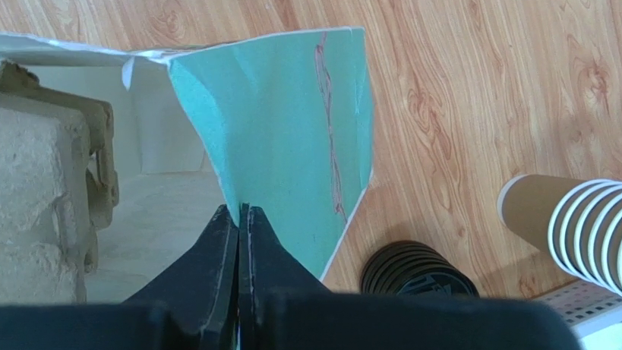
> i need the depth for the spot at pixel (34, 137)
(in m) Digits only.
0.109
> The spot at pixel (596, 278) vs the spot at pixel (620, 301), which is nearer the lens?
spot at pixel (596, 278)
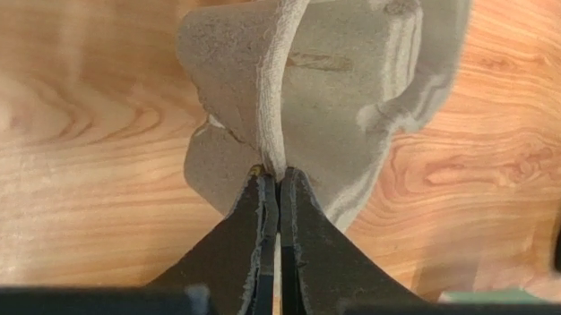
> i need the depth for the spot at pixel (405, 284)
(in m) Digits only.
0.395
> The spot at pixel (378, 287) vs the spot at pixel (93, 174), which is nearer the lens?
spot at pixel (378, 287)
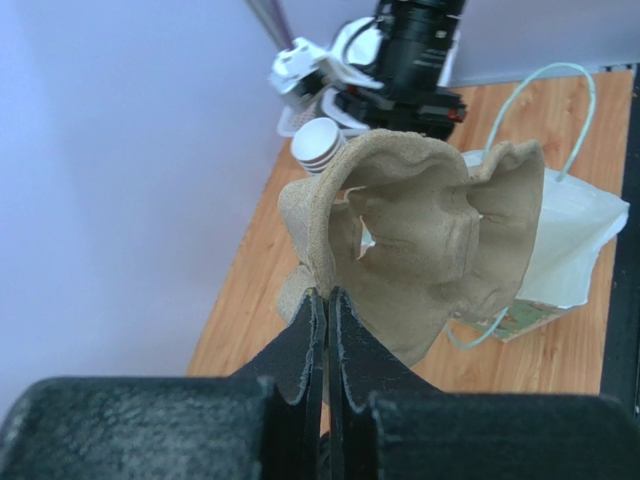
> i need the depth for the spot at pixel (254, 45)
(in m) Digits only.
0.963
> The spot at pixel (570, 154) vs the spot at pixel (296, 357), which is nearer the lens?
spot at pixel (296, 357)
